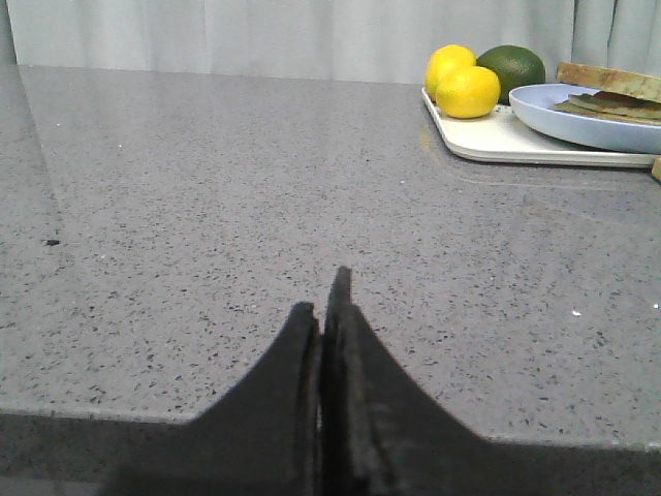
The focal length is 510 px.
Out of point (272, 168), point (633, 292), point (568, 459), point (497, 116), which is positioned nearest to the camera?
point (568, 459)

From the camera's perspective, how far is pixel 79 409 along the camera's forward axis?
7.46 inches

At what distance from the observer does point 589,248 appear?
31.3cm

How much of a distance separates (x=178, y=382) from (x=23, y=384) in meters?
0.059

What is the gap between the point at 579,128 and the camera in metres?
0.449

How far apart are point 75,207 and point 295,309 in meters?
0.280

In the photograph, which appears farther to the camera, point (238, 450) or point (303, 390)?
point (303, 390)

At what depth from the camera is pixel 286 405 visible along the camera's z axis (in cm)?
7.4

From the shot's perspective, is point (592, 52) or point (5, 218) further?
point (592, 52)

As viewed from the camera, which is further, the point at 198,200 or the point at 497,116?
the point at 497,116

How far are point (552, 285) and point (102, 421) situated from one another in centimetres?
22.3

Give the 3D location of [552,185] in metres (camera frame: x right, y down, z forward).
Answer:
(0.176, -0.031, 0.406)

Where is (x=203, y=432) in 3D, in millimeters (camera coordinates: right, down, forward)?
(-16, 27, 66)

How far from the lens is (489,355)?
0.222 meters

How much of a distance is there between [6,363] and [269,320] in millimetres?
109

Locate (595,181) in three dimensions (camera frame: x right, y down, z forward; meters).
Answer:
(0.217, -0.036, 0.419)

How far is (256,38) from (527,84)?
378 millimetres

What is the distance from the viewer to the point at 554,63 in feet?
2.431

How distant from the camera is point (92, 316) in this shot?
238mm

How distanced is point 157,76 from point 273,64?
167mm

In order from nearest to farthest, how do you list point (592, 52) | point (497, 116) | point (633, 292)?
point (633, 292) → point (497, 116) → point (592, 52)

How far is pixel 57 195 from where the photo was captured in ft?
1.174

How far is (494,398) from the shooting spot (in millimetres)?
200
